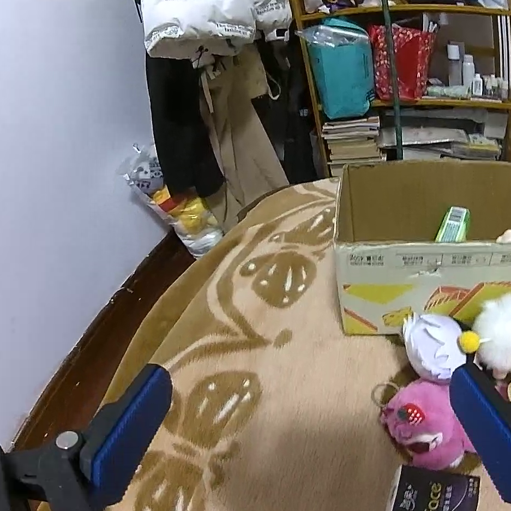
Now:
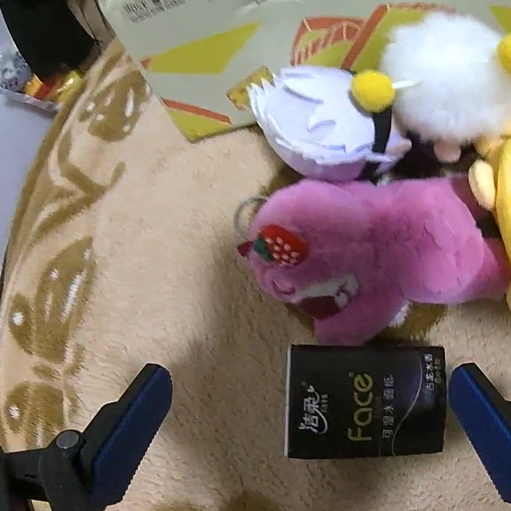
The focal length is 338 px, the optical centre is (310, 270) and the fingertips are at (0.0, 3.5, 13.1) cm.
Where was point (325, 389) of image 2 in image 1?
[417, 488]
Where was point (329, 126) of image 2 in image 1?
[445, 357]
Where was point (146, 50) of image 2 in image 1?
[350, 281]
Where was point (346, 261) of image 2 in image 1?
[440, 426]
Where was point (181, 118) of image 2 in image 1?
[350, 321]
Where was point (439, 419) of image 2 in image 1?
out of view
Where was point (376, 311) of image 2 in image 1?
[448, 454]
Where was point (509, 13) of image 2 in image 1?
out of view
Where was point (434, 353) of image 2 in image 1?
[475, 479]
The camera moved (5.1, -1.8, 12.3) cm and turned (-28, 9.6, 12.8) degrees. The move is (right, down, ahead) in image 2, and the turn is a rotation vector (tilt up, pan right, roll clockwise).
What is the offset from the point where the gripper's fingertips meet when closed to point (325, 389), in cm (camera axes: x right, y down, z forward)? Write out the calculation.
Match in image 1: (417, 488)
Lens distortion: too large to triangulate
Depth ~ 12.1 cm
Right of the camera ~ 0.6 cm
Down from the camera ~ 4.5 cm
From the fingertips = (right, down, depth) - fingertips = (0.6, 4.5, 12.1) - (0.0, 3.5, 13.1) = (0.6, 1.0, -1.0) cm
Is that point where the fingertips would close? yes
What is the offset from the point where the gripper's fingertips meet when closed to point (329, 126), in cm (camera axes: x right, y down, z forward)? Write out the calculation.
Match in image 1: (445, 357)
Lens distortion: too large to triangulate
Depth ~ 11.8 cm
Right of the camera ~ 0.7 cm
Down from the camera ~ -5.4 cm
From the fingertips = (right, down, depth) - fingertips = (0.7, -5.4, 11.8) - (0.0, 3.5, 13.1) = (0.7, -8.9, -1.3) cm
Is that point where the fingertips would close? no
